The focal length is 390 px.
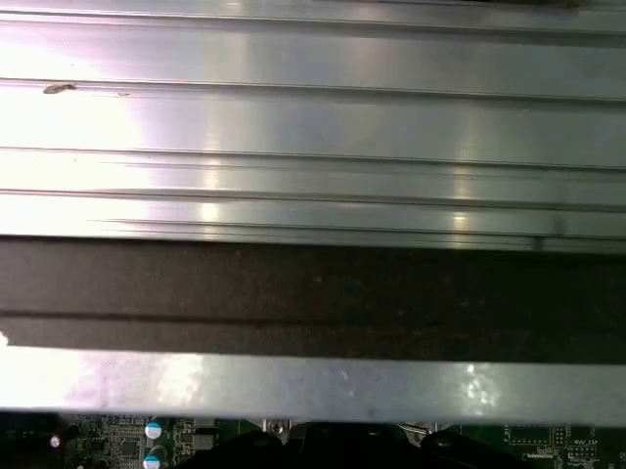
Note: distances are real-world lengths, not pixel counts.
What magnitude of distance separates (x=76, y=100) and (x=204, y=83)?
2.99 inches

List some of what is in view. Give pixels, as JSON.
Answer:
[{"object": "dark case wall", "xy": [313, 294]}]

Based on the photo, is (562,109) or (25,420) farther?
(562,109)

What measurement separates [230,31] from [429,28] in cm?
11.5

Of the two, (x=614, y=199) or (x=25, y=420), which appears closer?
(x=25, y=420)

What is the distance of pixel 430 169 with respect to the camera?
8.85 inches

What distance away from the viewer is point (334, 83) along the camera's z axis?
0.729 feet

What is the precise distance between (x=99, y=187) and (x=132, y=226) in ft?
0.097

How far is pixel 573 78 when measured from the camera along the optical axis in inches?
8.70

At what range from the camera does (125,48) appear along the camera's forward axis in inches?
8.75

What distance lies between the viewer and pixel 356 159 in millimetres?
225

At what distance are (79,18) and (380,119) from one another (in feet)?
0.602

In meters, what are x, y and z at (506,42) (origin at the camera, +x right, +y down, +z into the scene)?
(0.112, -0.115, 0.222)

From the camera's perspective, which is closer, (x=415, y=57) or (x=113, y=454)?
(x=113, y=454)

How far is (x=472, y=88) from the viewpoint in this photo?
0.222m

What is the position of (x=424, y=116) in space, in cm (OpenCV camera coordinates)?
(6.4, -7.1, 22.3)

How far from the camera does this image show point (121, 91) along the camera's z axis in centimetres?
22.3

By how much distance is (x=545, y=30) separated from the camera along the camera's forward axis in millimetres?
221
